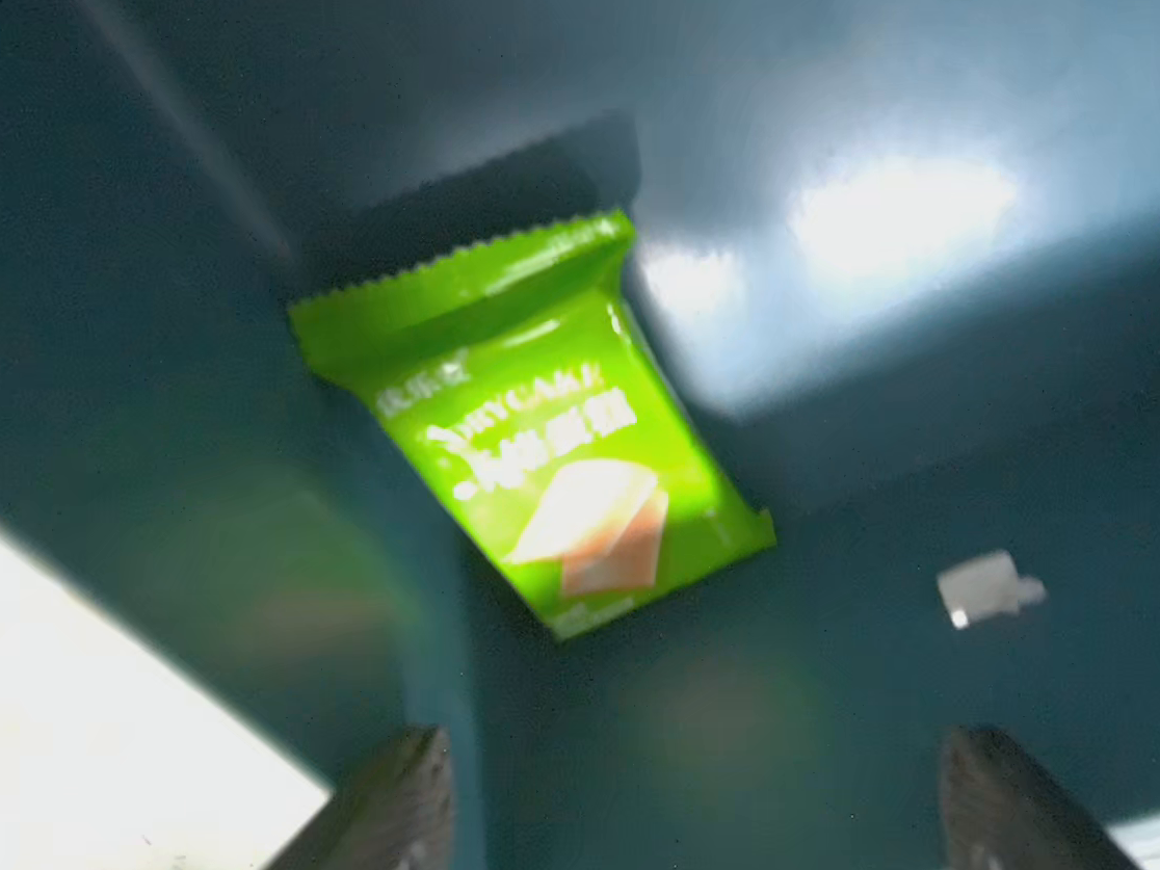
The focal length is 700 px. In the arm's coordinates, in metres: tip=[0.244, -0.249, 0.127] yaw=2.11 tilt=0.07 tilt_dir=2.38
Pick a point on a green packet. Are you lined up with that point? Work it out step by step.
Green packet: at (489, 351)
Spot straight below the gripper: (653, 506)
Error right in the image ≈ -0.027 m
Error up in the image ≈ 0.034 m
Image right, in the arm's axes = (cos(yaw), sin(yaw)) = (cos(2.11), sin(2.11)) = (-0.513, 0.858)
Image up, in the arm's axes = (-sin(yaw), cos(yaw)) = (-0.858, -0.513)
Move = error right · image right + error up · image up = -0.027 · (-0.513, 0.858) + 0.034 · (-0.858, -0.513) = (-0.015, -0.041) m
Target = tip + move = (0.244, -0.249) + (-0.015, -0.041) = (0.229, -0.290) m
Length of the move = √((-0.015)² + (-0.041)²) = 0.044 m
Lined up (within 0.02 m)? 0.044 ≥ 0.02, so no
